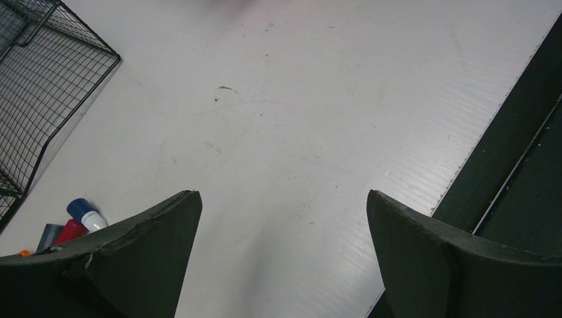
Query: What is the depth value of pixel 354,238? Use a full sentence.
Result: From the viewpoint of this photo, pixel 354,238 is 8.5 inches away.
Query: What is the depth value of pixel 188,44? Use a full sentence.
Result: From the viewpoint of this photo, pixel 188,44 is 14.1 inches away.
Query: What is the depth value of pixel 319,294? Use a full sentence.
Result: From the viewpoint of this photo, pixel 319,294 is 8.3 inches away.
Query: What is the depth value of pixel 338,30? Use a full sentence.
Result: From the viewpoint of this photo, pixel 338,30 is 11.4 inches away.
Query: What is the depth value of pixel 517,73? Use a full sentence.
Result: From the viewpoint of this photo, pixel 517,73 is 8.6 inches away.
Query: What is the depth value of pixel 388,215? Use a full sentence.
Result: From the viewpoint of this photo, pixel 388,215 is 4.6 inches away.
